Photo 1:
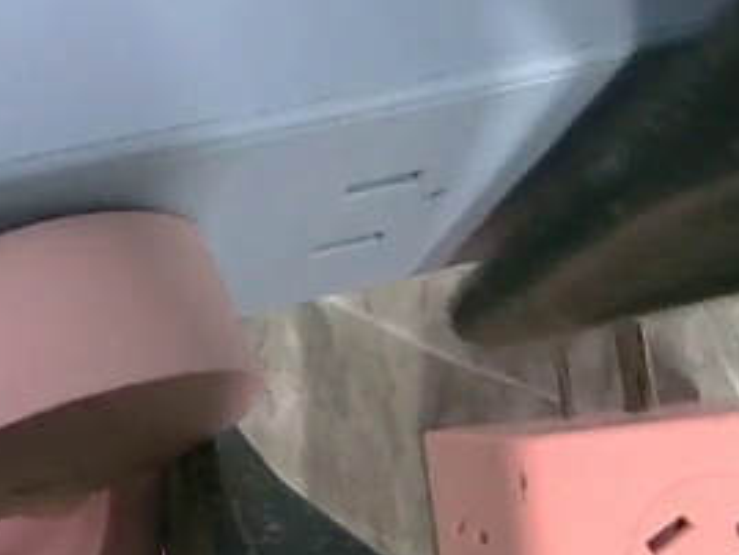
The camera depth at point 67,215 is nine centimetres.
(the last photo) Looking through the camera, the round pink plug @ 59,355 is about nine centimetres away.
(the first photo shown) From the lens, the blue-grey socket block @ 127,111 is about nine centimetres away.
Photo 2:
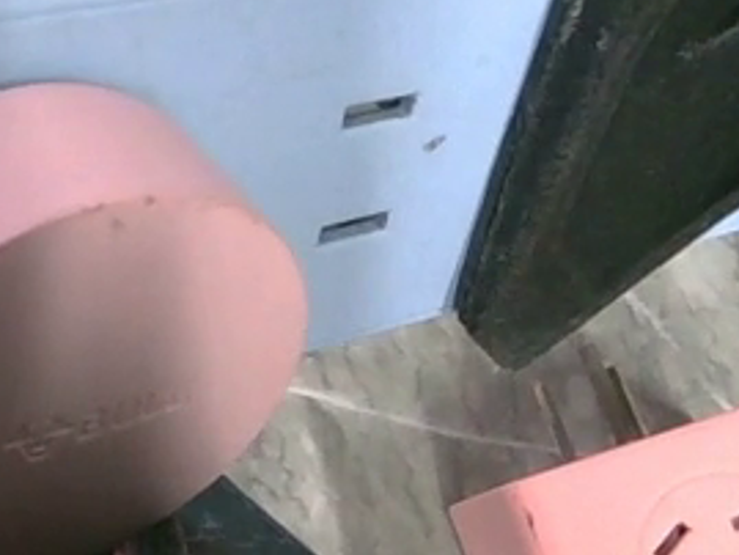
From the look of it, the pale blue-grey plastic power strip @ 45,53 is eight centimetres from the camera.
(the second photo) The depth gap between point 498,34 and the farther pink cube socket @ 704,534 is eleven centimetres.
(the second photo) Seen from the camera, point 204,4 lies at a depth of nine centimetres.
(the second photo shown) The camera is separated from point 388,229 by twelve centimetres.
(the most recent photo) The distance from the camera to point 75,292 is eight centimetres.
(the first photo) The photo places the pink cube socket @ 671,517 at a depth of twenty centimetres.
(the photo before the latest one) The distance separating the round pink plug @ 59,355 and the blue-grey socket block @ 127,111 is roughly two centimetres.
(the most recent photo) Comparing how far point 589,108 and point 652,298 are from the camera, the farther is point 652,298.
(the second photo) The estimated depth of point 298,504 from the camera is twenty-six centimetres.
